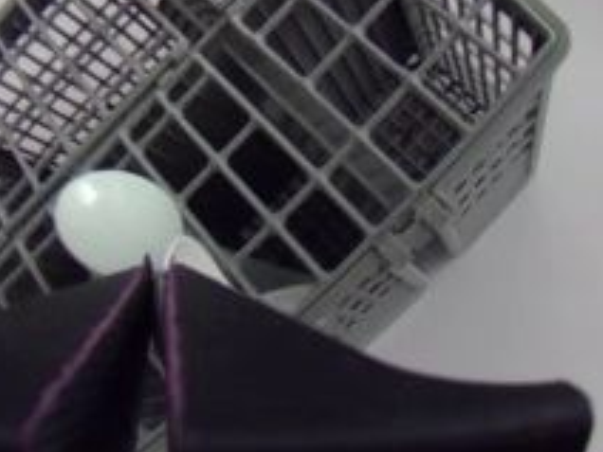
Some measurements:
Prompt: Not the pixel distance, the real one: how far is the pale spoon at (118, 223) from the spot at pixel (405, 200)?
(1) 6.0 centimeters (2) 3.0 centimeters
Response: 1

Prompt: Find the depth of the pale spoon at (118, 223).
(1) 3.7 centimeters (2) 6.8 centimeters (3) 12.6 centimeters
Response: 3

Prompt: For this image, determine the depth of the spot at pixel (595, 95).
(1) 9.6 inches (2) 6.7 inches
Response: 1

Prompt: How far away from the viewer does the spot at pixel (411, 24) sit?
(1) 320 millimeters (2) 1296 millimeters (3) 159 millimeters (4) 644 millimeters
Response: 3

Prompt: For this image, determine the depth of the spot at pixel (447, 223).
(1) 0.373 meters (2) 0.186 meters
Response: 2

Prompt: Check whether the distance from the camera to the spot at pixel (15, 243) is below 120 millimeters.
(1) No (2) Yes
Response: 1

